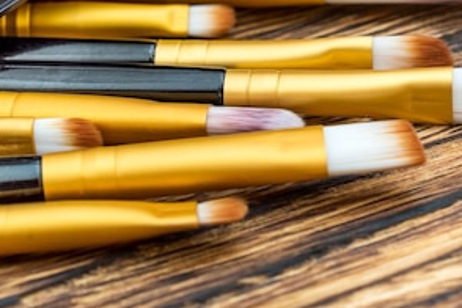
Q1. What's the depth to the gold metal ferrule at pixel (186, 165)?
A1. Looks like 23.7 centimeters.

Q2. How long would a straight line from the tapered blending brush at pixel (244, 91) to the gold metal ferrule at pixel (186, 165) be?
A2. Estimated: 1.8 centimeters.

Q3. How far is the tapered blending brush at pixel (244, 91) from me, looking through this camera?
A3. I'd estimate 25.1 centimeters.

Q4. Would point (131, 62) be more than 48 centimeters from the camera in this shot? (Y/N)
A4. N

